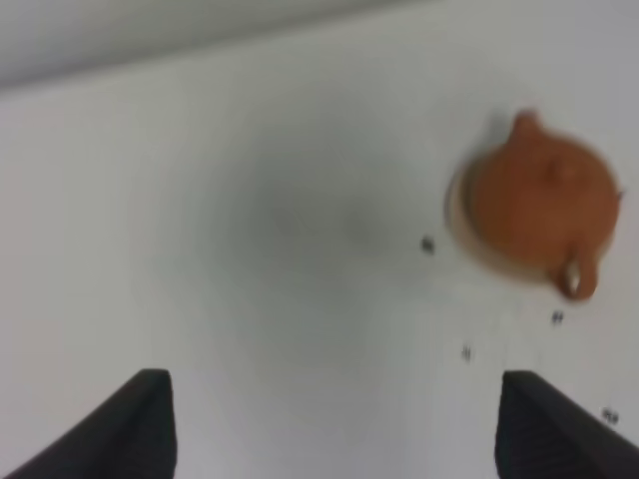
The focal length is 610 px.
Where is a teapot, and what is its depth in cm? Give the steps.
Location: (543, 200)
Edges: (481, 159), (608, 244)
Span in pixels = sqrt((608 - 481)**2 + (244 - 159)**2) = 153 px
True span ~ 9.3 cm
Distance from the camera = focal length * true span / span in pixels = 610 * 9.3 / 153 = 37.1 cm
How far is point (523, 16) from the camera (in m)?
0.464
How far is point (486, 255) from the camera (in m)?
0.403
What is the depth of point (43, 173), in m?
0.449
